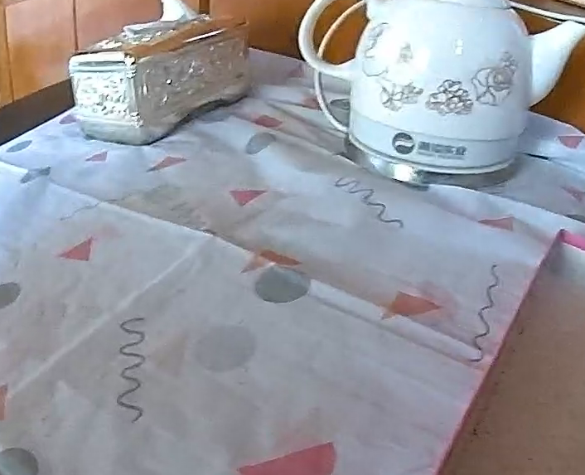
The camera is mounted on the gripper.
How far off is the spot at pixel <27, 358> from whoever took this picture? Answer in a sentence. The camera is separated from the spot at pixel <27, 358> by 232 millimeters.
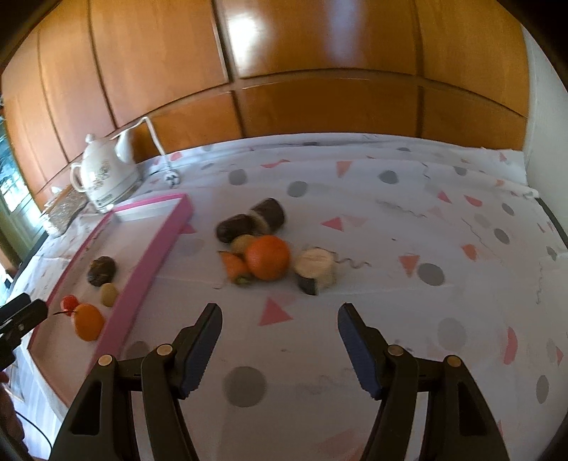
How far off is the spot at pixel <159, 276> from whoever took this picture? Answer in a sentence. The camera is separated from the spot at pixel <159, 276> by 211 millimeters.
